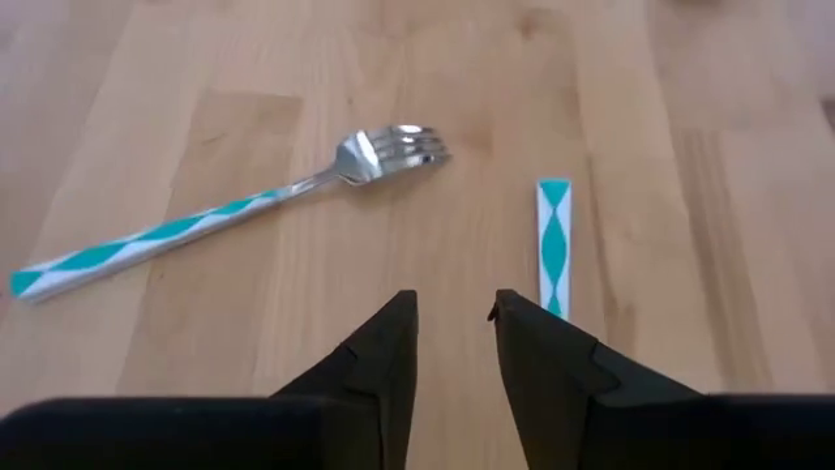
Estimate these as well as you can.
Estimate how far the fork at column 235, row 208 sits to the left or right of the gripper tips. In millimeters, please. Just about 87 millimeters to the left.
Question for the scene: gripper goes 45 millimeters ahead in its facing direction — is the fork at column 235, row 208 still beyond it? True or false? True.
